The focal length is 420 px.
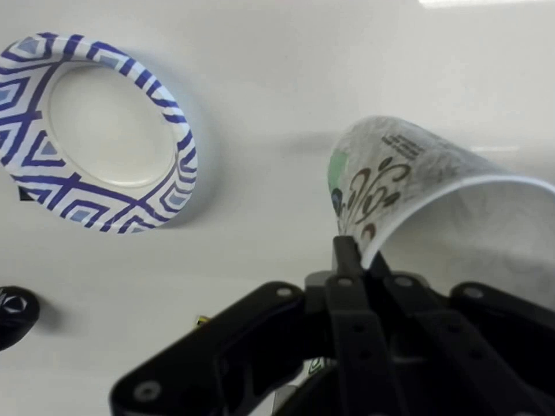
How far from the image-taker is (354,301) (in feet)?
0.380

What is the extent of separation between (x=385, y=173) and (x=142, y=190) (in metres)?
0.250

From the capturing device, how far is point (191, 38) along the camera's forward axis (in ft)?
0.955

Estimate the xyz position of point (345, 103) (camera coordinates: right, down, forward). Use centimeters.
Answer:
(4.8, -7.4, 30.1)

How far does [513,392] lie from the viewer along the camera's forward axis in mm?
75

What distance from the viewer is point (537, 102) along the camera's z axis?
0.923 ft

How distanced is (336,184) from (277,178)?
0.446 ft

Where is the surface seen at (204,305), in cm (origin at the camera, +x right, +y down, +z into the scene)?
(-7.7, 10.4, 44.9)

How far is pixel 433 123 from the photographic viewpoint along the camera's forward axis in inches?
11.82

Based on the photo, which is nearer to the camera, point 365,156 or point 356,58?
point 365,156

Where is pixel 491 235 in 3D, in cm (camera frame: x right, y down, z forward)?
(9.7, 1.3, 19.3)

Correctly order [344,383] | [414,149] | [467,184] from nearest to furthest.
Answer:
[344,383] → [467,184] → [414,149]

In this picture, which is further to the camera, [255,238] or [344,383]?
[255,238]

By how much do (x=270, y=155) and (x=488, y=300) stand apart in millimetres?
237

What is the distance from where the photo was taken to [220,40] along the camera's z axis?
28.9 centimetres

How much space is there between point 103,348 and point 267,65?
0.412m

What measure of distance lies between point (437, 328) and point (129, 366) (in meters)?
0.524

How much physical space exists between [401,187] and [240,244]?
0.843ft

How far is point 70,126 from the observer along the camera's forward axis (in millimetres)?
345

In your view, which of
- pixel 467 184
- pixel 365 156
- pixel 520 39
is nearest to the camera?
pixel 467 184

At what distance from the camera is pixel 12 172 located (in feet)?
1.104

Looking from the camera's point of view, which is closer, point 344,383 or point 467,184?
point 344,383

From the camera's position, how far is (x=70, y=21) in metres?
0.297
